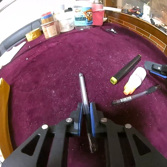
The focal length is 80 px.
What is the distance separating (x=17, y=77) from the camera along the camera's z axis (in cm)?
18.3

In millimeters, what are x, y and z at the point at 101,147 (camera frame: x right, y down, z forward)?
(26, 95, 88)

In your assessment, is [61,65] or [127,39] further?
[127,39]

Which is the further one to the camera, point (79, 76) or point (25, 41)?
point (25, 41)

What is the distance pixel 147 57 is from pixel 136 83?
6.54 inches

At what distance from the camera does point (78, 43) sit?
24.5 cm

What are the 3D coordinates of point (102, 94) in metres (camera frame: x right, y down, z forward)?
(0.033, 0.020, 0.138)

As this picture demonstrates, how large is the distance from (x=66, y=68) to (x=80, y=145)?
0.528 feet

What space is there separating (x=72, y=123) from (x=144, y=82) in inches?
6.80

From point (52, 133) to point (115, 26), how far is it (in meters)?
0.440

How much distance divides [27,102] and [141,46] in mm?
389

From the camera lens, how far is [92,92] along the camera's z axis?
0.142 metres

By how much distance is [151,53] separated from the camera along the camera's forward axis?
18.8 centimetres

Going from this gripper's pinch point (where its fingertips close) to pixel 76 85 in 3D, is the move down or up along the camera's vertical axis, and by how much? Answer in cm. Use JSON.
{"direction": "up", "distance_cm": 3.3}

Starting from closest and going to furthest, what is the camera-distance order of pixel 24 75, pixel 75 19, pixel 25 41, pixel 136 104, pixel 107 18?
pixel 136 104 → pixel 24 75 → pixel 75 19 → pixel 25 41 → pixel 107 18

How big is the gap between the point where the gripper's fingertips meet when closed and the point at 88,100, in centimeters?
0.9

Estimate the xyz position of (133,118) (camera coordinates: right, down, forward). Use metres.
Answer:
(0.083, 0.059, 0.106)

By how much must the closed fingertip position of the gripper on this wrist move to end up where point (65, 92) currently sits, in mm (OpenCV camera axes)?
(-38, -19, 16)

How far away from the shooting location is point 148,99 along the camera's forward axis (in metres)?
0.119

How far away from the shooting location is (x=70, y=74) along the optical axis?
0.170 m

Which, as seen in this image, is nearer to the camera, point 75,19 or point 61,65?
point 61,65

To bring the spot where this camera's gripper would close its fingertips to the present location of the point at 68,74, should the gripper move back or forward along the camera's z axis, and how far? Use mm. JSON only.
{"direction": "forward", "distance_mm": 41}

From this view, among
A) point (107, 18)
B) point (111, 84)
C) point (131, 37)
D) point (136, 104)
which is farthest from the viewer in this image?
point (107, 18)

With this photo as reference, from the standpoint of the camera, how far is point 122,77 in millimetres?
146

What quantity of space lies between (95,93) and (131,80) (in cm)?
7.0

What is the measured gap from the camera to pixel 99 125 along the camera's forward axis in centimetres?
7.2

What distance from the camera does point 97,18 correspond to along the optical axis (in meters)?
0.310
